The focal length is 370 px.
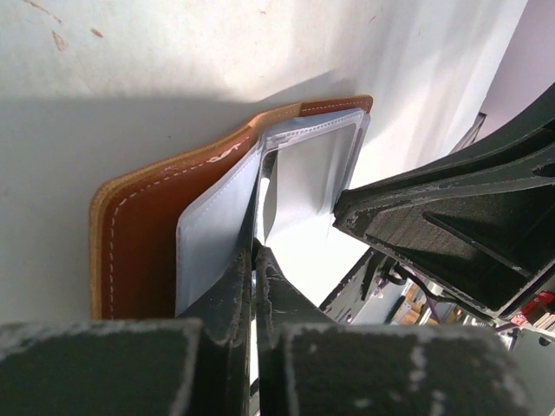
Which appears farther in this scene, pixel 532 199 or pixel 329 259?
pixel 329 259

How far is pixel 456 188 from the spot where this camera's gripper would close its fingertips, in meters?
0.086

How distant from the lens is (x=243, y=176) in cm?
11.9

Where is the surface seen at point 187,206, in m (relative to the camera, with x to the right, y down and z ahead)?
(-0.026, 0.000, 0.108)

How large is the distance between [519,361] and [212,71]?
1191 mm

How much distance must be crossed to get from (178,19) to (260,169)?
56 mm

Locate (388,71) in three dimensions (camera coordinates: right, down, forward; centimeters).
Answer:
(6.0, -7.5, 20.7)

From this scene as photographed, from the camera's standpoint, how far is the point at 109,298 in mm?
96

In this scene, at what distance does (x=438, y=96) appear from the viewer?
33.0 cm

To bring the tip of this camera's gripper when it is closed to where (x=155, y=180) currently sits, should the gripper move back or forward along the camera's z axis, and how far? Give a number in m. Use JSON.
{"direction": "back", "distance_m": 0.054}

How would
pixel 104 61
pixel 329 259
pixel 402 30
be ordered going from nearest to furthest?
pixel 104 61 → pixel 402 30 → pixel 329 259

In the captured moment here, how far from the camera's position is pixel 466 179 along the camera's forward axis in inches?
6.13

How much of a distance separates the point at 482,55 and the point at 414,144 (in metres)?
0.164

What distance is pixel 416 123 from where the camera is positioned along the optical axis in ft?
1.012

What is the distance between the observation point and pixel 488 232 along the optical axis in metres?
0.166

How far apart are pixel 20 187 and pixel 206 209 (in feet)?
0.153

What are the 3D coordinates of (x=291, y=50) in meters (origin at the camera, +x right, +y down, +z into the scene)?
(0.005, -0.054, 0.128)

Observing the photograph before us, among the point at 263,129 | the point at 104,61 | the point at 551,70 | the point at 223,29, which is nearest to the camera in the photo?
the point at 104,61

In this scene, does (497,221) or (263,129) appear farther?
(497,221)

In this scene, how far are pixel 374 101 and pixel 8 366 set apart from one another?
21.0cm

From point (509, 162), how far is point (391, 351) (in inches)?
6.02

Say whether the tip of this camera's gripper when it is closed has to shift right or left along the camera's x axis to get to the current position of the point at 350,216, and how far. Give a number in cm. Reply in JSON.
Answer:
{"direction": "right", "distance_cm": 4.1}

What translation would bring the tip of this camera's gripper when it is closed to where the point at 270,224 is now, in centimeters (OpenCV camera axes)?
(0.6, -1.2, 0.9)

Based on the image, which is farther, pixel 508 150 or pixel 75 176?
pixel 508 150

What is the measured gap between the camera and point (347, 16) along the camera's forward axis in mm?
147

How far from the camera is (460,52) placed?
1.060 feet

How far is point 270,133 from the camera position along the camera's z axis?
127 millimetres
